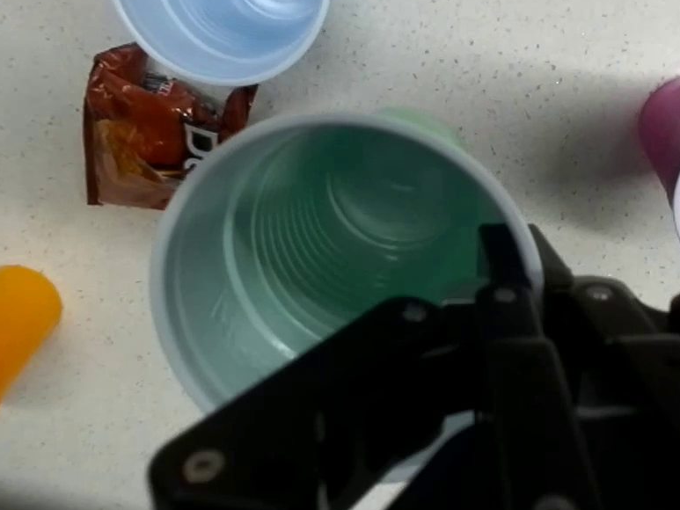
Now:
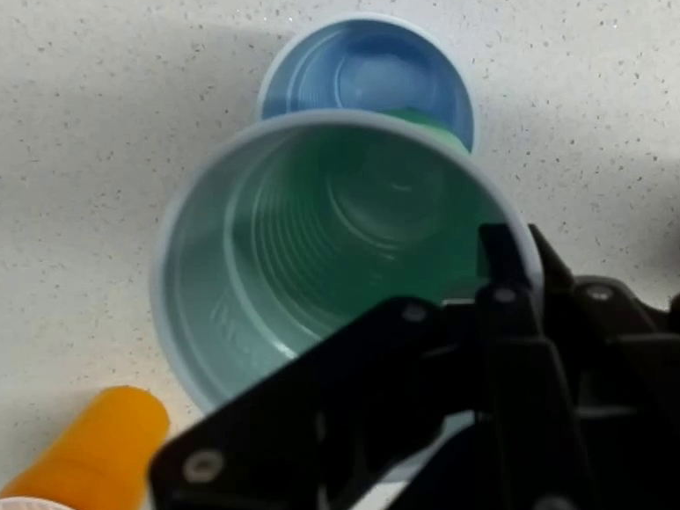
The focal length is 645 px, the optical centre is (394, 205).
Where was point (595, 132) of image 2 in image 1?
[495, 34]
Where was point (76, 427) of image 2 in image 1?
out of view
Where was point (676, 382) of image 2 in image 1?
on the gripper
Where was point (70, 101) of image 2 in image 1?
out of view
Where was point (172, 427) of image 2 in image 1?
[65, 315]
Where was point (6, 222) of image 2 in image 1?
out of view
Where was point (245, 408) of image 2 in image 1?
on the gripper
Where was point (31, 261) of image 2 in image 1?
out of view
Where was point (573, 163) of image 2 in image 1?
[471, 65]
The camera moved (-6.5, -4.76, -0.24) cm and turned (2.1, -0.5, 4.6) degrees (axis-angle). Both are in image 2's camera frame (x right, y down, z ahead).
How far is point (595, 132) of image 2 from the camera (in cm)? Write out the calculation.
Same point in image 1: (495, 34)
Lens distortion: small
Without the rotation = (495, 34) rotated by (-2.1, 0.5, -4.6) degrees = (487, 51)
Parallax in x = 487 − 595 = -108 px
Pixels from centre = 487 − 394 = 93 px
Depth = (focal length × move right − pixels from centre × move ahead) / parallax = (645 × (-6.5) − 93 × (-0.24)) / (-108) = (-4192.5 − (-22.32)) / (-108) = -4170.18 / (-108) = 38.6 cm
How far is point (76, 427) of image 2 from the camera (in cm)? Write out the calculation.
Same point in image 1: out of view, so can't triangulate
Depth ≈ 41.2 cm
